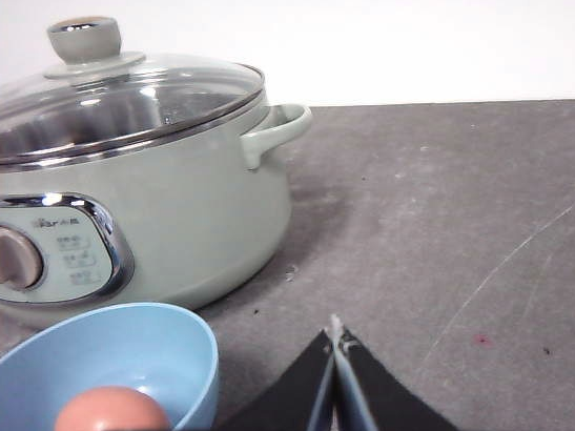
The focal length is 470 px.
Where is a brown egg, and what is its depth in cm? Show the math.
Pixel: (100, 410)
Edge pixels: (57, 418), (159, 404)
Apparent size = sqrt((159 - 57)^2 + (418 - 404)^2) = 103 px
Real size: about 5.0 cm
Depth = focal length * real size / apparent size = 470 * 5.0 / 103 = 22.8 cm
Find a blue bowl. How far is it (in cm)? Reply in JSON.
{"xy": [156, 349], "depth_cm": 28.1}
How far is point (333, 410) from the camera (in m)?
0.122
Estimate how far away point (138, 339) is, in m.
0.281
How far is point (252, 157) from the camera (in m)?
0.323
